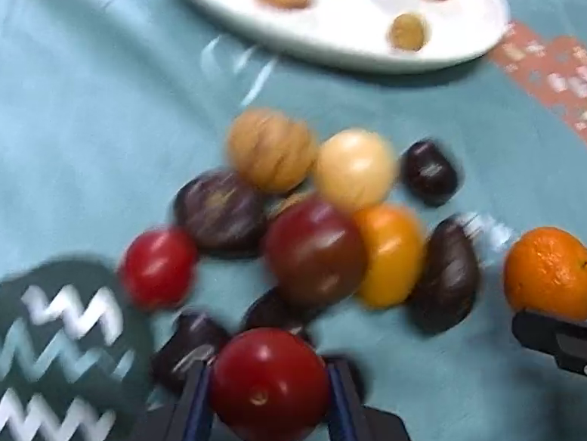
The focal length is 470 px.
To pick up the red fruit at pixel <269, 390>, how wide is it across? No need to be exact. 0.03 m
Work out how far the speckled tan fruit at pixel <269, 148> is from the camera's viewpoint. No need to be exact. 0.19 m
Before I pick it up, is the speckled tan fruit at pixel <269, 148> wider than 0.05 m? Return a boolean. false
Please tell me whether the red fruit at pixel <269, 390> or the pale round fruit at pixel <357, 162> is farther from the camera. the pale round fruit
